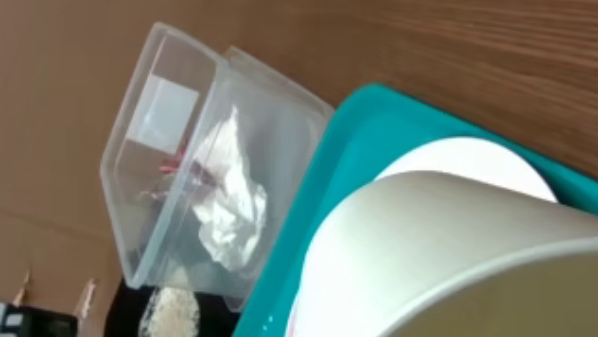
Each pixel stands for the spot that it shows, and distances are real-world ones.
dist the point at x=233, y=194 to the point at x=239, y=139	7.1 centimeters
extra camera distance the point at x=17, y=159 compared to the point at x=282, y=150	43.6 centimeters
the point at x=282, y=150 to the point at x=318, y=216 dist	6.8 centimeters
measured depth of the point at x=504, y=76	33.5 centimeters
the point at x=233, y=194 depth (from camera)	51.2 centimeters
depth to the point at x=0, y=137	90.5 centimeters
